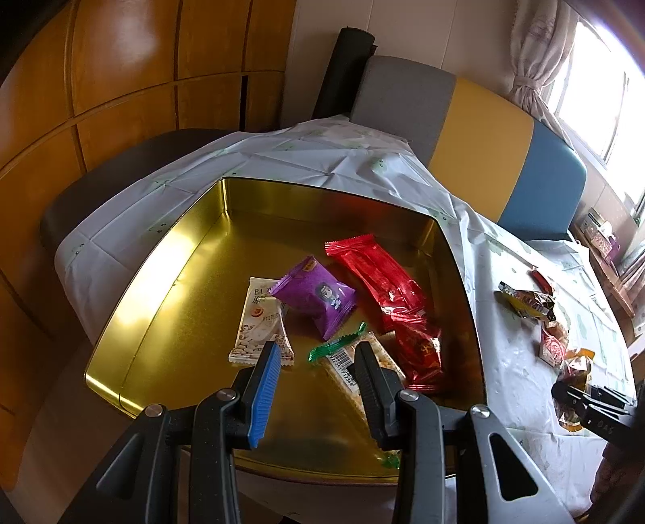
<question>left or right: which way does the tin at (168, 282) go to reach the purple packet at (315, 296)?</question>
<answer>right</answer>
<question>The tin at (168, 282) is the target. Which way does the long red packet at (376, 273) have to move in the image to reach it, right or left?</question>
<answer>left</answer>
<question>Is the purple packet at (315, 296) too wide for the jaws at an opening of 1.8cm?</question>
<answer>Yes</answer>
